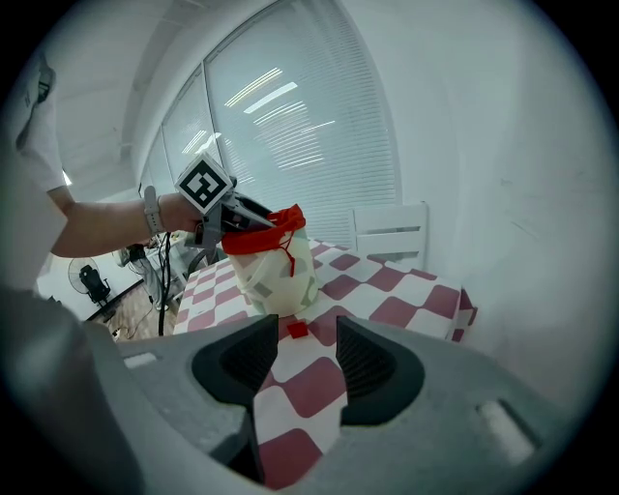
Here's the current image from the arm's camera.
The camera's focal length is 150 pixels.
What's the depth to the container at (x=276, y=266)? approximately 24.7cm
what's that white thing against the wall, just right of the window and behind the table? it's a white chair with a slatted back.
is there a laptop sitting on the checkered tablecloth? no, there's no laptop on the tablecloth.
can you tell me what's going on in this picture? a person wearing a wristband holds a gripper with a black-and-white marker at a pale bag with a red drawstring top on a checkered table, seen from a second gripper whose black fingers are in the foreground.
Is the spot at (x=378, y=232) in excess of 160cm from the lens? nope
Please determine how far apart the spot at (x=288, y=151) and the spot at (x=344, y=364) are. approximately 89.2cm
